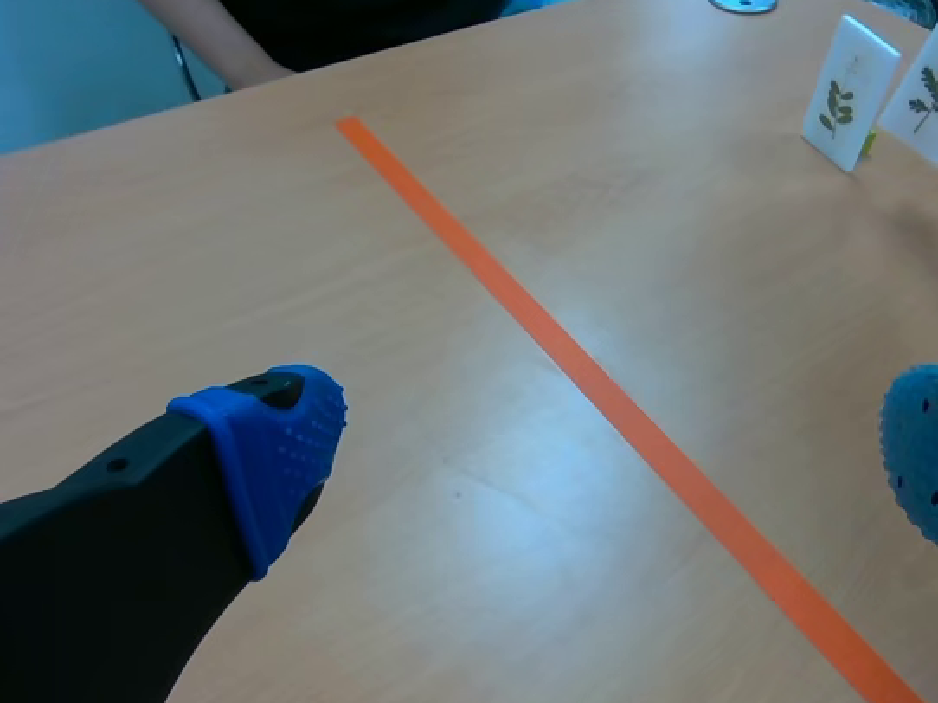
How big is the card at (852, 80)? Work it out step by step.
Real size ~ 9.2 cm
Endpoints: (824, 151), (873, 32)
Apparent size = sqrt((873 - 824)**2 + (151 - 32)**2) = 129 px
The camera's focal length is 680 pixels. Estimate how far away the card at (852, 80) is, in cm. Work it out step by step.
Distance = focal length * real size / apparent size = 680 * 9.2 / 129 = 48.5 cm
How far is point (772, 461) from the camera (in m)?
0.362
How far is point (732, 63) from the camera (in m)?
0.633
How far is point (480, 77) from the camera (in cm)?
60.0
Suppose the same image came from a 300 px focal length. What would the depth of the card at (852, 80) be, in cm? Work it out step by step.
Distance = focal length * real size / apparent size = 300 * 9.2 / 129 = 21.4 cm
